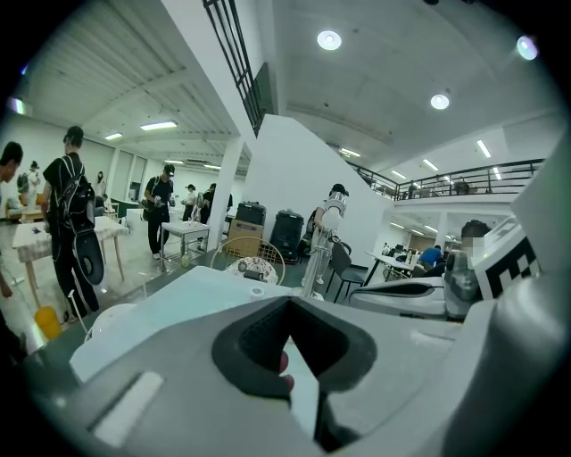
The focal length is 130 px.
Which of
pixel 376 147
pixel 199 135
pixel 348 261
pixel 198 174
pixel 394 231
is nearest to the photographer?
pixel 348 261

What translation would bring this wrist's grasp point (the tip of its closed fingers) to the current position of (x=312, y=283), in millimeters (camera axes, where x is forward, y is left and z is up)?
(393, -91, -155)

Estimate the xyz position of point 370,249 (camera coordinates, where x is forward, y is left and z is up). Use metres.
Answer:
(3.460, -2.355, -0.549)

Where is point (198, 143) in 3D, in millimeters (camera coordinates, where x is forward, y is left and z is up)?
(3154, 2619, 2564)

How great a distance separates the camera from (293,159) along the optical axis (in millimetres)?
3129

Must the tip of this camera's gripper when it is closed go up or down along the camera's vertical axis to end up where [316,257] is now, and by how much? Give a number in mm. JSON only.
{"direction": "down", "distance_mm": 51}

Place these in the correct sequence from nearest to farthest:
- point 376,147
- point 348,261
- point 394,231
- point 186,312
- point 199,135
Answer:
point 186,312, point 348,261, point 199,135, point 376,147, point 394,231

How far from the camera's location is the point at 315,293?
56.1cm

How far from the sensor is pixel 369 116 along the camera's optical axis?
12.610ft

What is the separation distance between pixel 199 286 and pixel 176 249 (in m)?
2.71

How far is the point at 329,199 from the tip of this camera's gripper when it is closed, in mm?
315

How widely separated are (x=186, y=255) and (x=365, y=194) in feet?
13.45

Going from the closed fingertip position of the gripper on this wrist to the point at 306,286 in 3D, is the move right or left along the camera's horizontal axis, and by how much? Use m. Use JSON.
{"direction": "right", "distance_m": 0.067}

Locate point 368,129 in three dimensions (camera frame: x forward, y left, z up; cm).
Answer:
(459.2, -356.9, 440.7)

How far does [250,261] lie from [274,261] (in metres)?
1.59

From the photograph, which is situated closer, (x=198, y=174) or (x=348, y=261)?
(x=348, y=261)

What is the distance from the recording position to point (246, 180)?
312.1 centimetres

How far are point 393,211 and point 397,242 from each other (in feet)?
9.21

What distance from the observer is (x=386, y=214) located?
19.950 ft

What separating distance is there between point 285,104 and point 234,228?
5629 mm

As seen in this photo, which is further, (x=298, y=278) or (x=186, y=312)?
(x=298, y=278)

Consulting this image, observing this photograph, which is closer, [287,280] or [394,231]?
[287,280]

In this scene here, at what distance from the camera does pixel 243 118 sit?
2.05m

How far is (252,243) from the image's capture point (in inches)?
97.26

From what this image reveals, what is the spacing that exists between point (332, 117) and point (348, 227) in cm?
494.6

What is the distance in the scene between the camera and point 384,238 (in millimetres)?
6173

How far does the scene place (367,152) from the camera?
20.369ft
